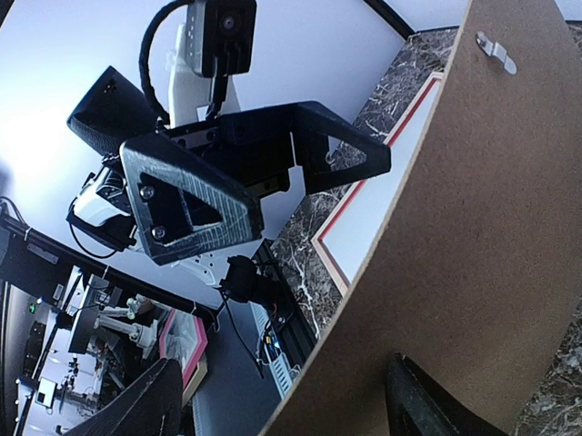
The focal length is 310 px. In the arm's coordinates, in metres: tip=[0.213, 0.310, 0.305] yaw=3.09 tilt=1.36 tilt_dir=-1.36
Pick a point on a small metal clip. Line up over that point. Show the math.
Small metal clip: pixel (496, 50)
Where the gripper would land: (505, 398)
Error right in the picture ≈ 0.123 m, ignoring height (the point only appears left of the landing spot because of the viewpoint)
Error up in the picture ≈ 0.088 m
Picture right, in the arm's axes = (cos(yaw), sin(yaw)) = (cos(3.09), sin(3.09)) = (-0.999, 0.052)
Picture up, in the arm's axes = (-sin(yaw), cos(yaw)) = (-0.052, -0.999)
Move = error right × picture right + error up × picture up = 0.123 × (-0.999, 0.052) + 0.088 × (-0.052, -0.999) = (-0.127, -0.082) m
New position = tip + move = (0.213, 0.310) + (-0.127, -0.082) = (0.086, 0.228) m
Length of the move = √((-0.127)² + (-0.082)²) = 0.151 m
Lined up to begin with (within 0.02 m)? 0.151 ≥ 0.02, so no
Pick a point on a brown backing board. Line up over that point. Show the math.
Brown backing board: pixel (496, 163)
Where the gripper would land: (505, 398)
Error right in the picture ≈ 0.088 m, ignoring height (the point only appears left of the landing spot because of the viewpoint)
Error up in the picture ≈ 0.060 m
Picture right, in the arm's axes = (cos(yaw), sin(yaw)) = (cos(3.09), sin(3.09)) = (-0.999, 0.052)
Picture up, in the arm's axes = (-sin(yaw), cos(yaw)) = (-0.052, -0.999)
Move = error right × picture right + error up × picture up = 0.088 × (-0.999, 0.052) + 0.060 × (-0.052, -0.999) = (-0.091, -0.055) m
New position = tip + move = (0.213, 0.310) + (-0.091, -0.055) = (0.122, 0.255) m
Length of the move = √((-0.091)² + (-0.055)²) = 0.106 m
Lined up to begin with (within 0.02 m)? 0.106 ≥ 0.02, so no
